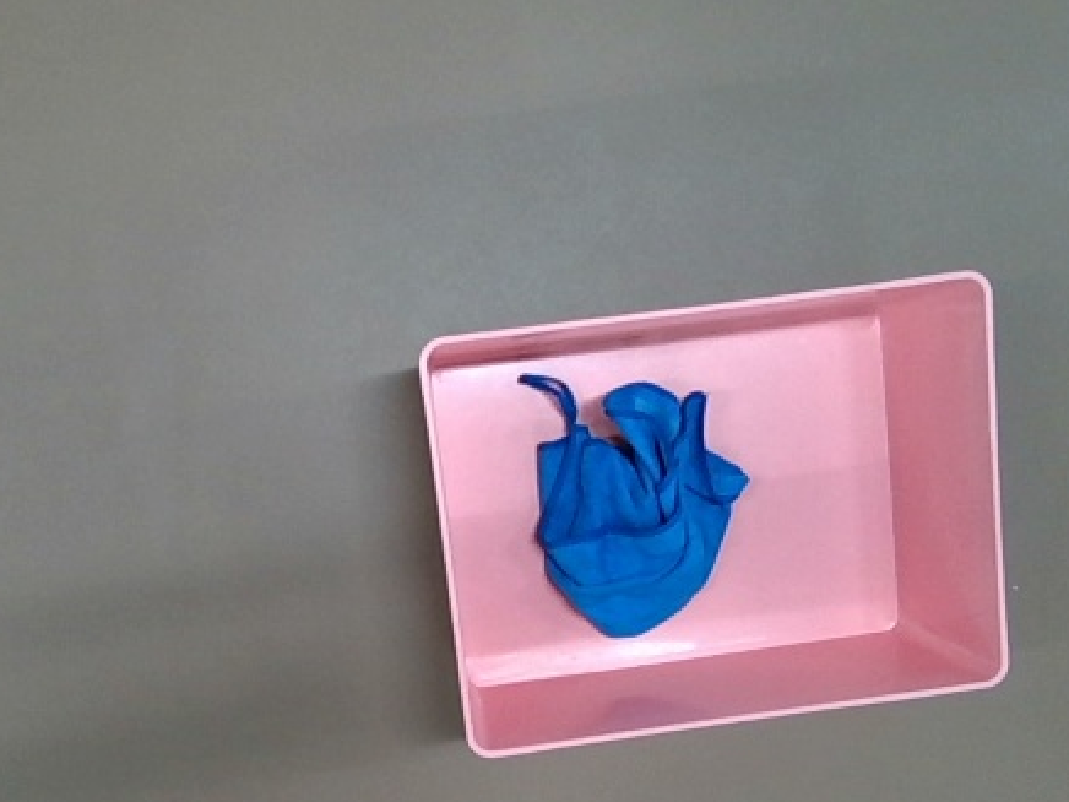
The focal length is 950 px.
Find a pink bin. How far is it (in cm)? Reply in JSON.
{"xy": [854, 592], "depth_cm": 64.4}
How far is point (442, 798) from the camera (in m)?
0.658
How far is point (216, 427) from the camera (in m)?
0.616
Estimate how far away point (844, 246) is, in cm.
61.2
